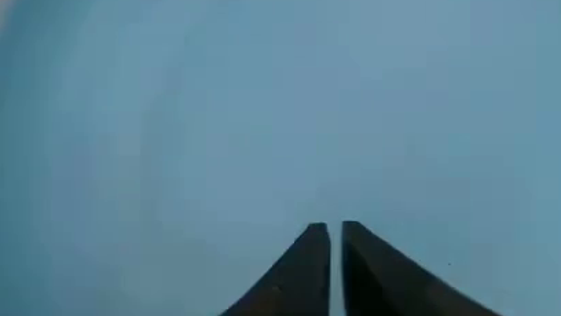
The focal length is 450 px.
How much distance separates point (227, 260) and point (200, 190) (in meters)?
0.026

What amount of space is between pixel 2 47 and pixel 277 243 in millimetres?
128

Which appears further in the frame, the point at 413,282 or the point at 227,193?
the point at 227,193

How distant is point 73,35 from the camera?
0.169 meters

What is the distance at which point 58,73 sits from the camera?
6.52 inches

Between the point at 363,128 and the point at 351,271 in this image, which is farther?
the point at 363,128

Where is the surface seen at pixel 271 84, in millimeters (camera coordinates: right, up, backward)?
(-3, 26, -162)

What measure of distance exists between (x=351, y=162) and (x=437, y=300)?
0.088m

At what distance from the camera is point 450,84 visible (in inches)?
6.18

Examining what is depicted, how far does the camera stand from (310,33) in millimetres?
166

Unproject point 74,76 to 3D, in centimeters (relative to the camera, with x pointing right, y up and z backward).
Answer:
(-7.5, 3.0, -16.5)

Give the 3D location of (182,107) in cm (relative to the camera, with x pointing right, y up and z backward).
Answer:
(-3.5, 1.8, -16.1)

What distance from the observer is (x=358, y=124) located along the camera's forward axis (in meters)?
0.155

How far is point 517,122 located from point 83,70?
0.156 meters

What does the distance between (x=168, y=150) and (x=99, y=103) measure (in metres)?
0.031

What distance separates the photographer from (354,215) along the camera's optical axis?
0.146m

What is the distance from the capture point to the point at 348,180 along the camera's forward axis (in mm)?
150

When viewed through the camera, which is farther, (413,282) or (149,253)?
(149,253)

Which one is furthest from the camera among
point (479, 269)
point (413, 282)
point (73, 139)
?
point (73, 139)

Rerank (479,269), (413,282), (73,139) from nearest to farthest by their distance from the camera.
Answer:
(413,282)
(479,269)
(73,139)

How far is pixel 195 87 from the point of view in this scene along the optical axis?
0.534 ft

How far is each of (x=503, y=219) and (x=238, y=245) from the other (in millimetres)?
87

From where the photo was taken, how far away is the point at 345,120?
6.14 inches
